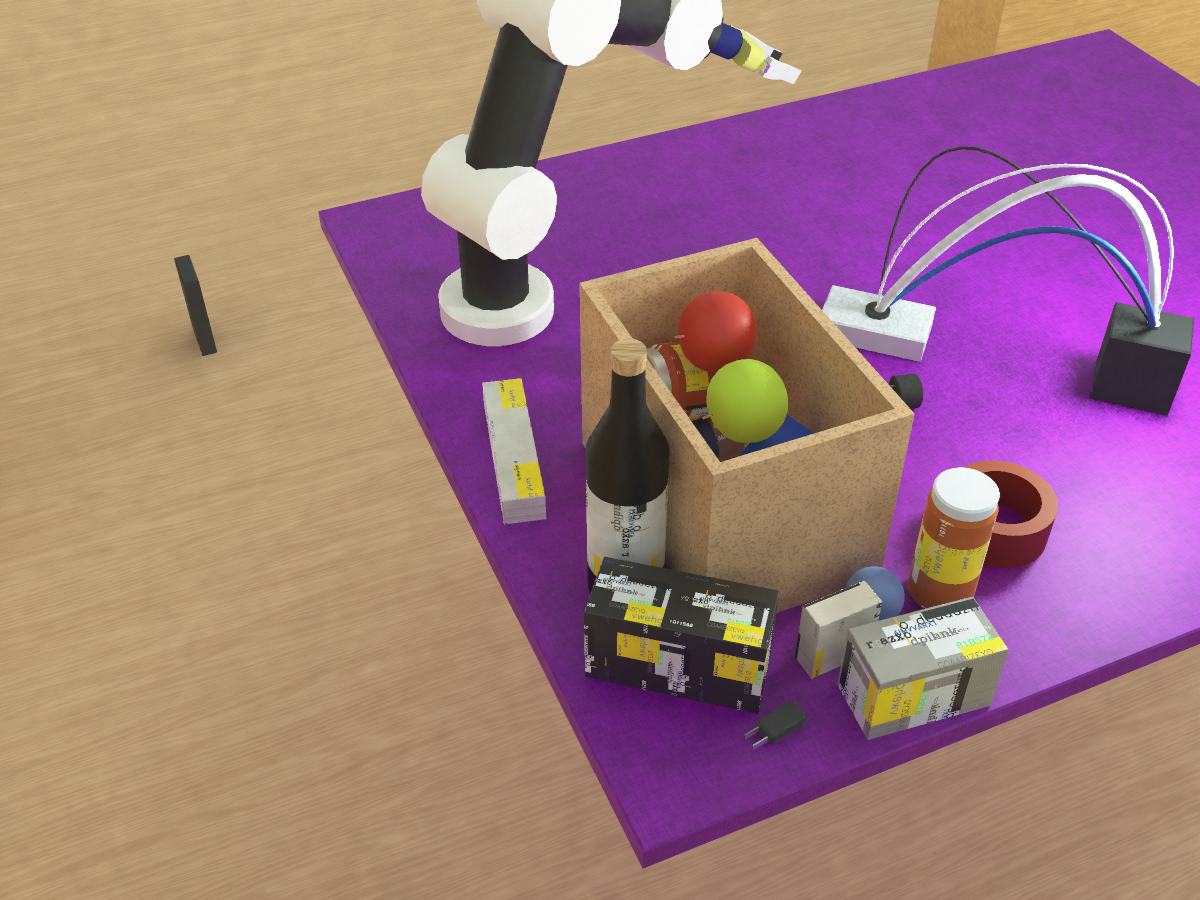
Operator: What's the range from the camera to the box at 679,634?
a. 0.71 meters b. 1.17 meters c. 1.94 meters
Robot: b.
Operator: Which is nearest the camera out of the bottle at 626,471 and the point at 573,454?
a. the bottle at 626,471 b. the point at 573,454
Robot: a.
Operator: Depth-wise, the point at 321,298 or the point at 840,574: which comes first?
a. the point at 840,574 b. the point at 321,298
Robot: a.
